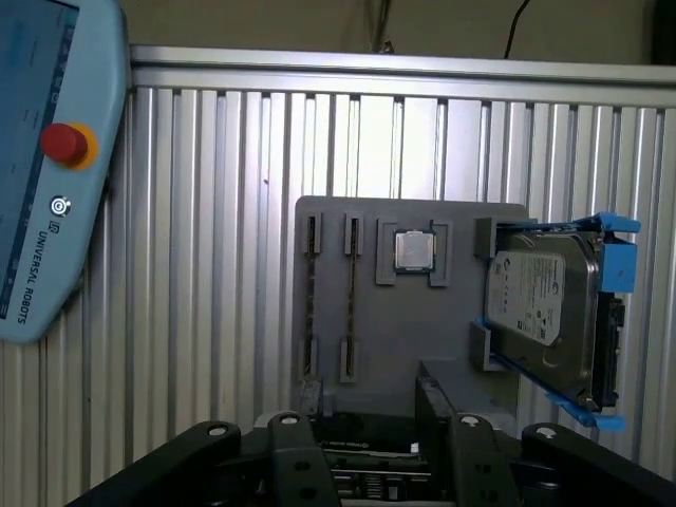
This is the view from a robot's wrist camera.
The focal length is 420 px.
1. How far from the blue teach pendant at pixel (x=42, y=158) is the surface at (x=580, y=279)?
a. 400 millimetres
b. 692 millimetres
a
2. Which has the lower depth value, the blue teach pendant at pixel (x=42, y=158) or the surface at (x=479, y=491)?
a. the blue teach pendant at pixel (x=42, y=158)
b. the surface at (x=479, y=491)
b
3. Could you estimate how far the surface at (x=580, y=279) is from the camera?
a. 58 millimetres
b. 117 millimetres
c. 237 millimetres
c
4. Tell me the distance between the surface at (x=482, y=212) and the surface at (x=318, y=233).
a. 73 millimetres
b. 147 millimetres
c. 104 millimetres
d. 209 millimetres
b
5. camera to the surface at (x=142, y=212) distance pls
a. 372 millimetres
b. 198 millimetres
a
